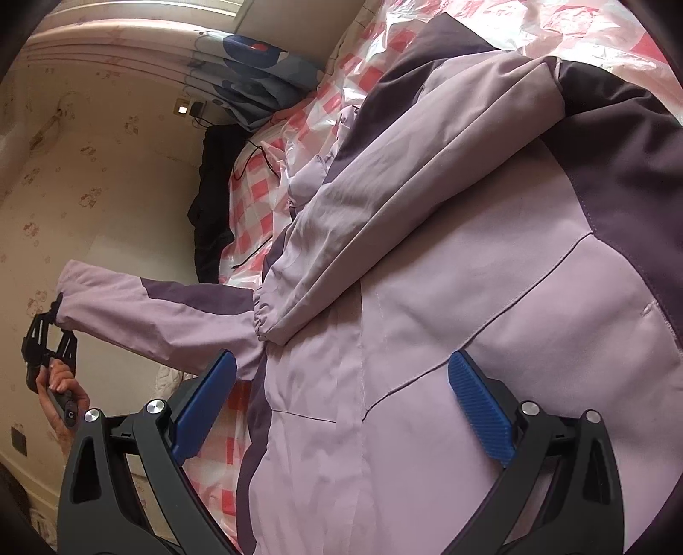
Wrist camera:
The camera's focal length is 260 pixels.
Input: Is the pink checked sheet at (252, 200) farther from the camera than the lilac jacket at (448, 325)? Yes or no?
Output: Yes
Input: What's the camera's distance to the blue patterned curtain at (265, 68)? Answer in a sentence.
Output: The camera is separated from the blue patterned curtain at (265, 68) by 61.9cm.
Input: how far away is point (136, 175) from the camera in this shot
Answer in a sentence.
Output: The camera sees point (136, 175) at a depth of 91.2cm.
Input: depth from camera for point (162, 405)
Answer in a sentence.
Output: The range from the camera to point (162, 405) is 6.3cm.
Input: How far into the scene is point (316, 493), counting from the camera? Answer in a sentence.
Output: Point (316, 493) is at a depth of 16.1cm.
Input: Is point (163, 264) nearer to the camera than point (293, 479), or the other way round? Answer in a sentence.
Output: The nearer to the camera, of point (293, 479) and point (163, 264), is point (293, 479).
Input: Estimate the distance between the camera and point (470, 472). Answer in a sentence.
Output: The camera depth at point (470, 472) is 7.8cm.
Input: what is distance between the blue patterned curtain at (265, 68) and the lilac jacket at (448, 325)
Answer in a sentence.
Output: As the crow flies, the blue patterned curtain at (265, 68) to the lilac jacket at (448, 325) is 90.8cm.
